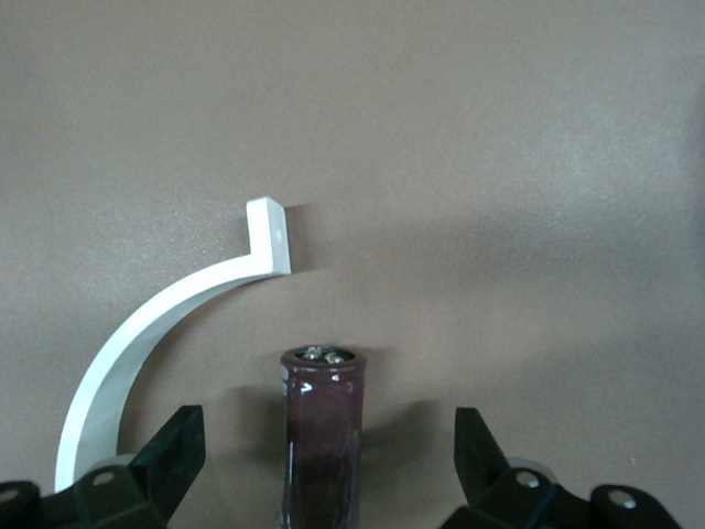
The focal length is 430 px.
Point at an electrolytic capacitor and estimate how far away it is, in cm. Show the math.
Location: (322, 419)
Opposite edges: (285, 436), (360, 437)
Apparent size = √((360 - 285)² + (437 - 436)²) = 75 px
Physical size ≈ 2.5 cm
Distance = focal length × physical size / apparent size = 430 × 2.5 / 75 = 14.3 cm
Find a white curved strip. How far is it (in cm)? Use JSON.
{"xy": [148, 323], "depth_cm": 14.1}
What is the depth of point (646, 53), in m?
0.156
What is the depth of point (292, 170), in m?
0.162
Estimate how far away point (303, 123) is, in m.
0.161
